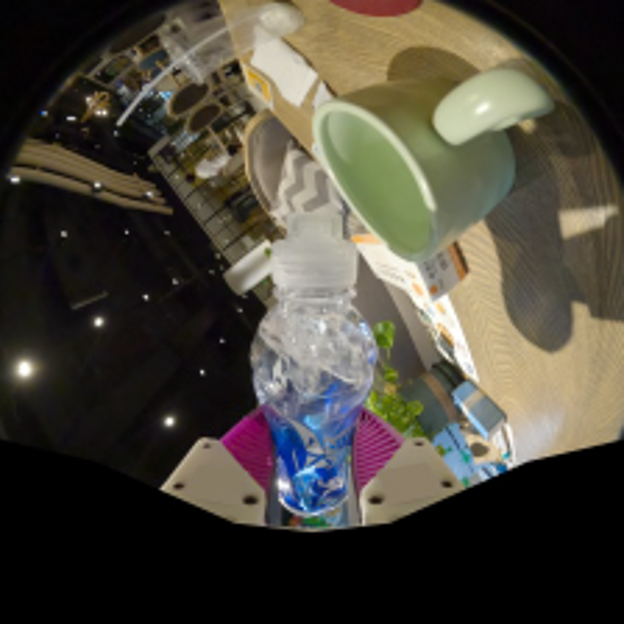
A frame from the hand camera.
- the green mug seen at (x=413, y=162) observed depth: 7cm
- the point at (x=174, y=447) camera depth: 218cm
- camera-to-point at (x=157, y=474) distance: 170cm
